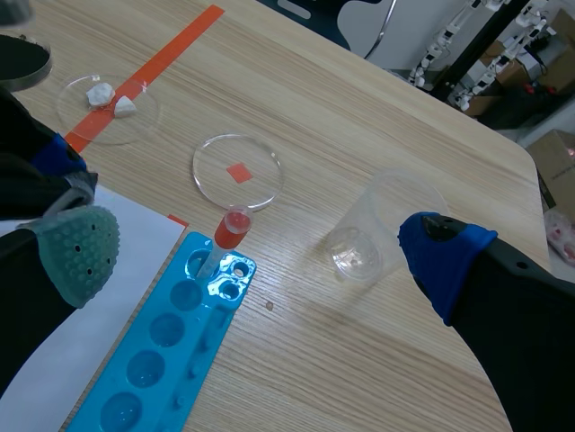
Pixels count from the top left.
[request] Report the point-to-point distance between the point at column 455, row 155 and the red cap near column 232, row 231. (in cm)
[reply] 43.7 cm
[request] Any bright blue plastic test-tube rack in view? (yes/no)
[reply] Yes
